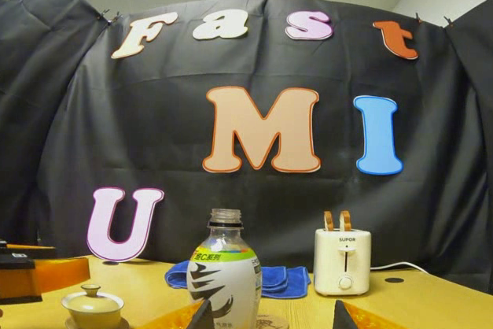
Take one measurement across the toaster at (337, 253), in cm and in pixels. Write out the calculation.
Actual size ≈ 12.5 cm
Edge pixels: (314, 253), (370, 255)
Size in pixels = √((370 - 314)² + (255 - 253)²) = 56 px
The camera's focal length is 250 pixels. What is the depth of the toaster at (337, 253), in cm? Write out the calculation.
Depth = focal length × actual size / size in pixels = 250 × 12.5 / 56 = 55.8 cm
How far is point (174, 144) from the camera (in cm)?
79.2
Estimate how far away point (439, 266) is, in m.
0.71
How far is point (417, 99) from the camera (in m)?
0.79
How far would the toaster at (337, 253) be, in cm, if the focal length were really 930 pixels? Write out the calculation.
Depth = focal length × actual size / size in pixels = 930 × 12.5 / 56 = 207.6 cm
